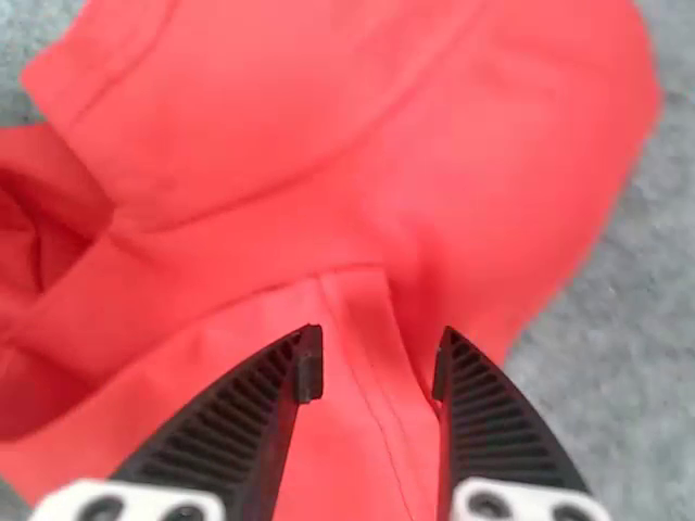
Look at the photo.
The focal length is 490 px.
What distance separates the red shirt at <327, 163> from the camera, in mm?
around 148 millimeters

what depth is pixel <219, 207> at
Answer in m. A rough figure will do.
around 0.15 meters

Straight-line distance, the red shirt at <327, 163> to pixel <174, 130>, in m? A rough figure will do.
around 0.05 meters

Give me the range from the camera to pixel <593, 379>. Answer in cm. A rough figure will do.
around 18 centimeters

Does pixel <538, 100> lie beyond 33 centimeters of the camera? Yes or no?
no

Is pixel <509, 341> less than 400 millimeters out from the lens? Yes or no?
yes

